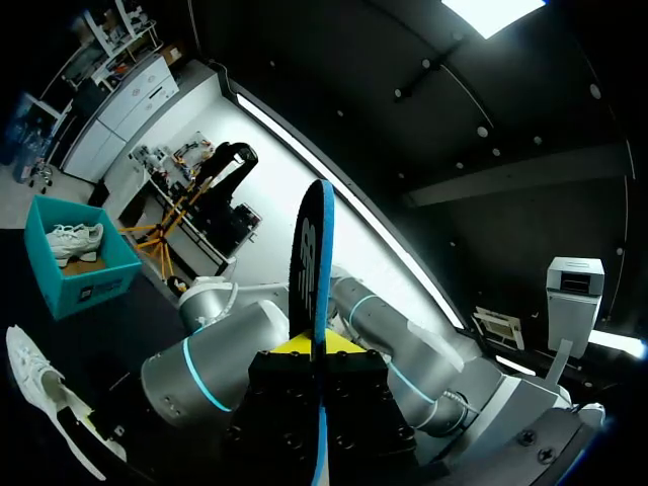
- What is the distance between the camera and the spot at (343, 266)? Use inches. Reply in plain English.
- The z-distance from the camera to the spot at (343, 266) is 131.6 in.
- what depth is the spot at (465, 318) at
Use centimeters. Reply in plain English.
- The estimated depth of the spot at (465, 318) from the camera is 362.4 cm.
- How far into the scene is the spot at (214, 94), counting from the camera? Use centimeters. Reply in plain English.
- The range from the camera to the spot at (214, 94) is 260.8 cm.
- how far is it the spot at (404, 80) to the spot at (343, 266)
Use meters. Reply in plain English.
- As the crow flies, the spot at (404, 80) to the spot at (343, 266) is 2.724 m.
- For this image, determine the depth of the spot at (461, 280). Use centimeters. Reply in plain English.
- The z-distance from the camera to the spot at (461, 280) is 353.6 cm.
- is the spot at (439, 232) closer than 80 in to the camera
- no
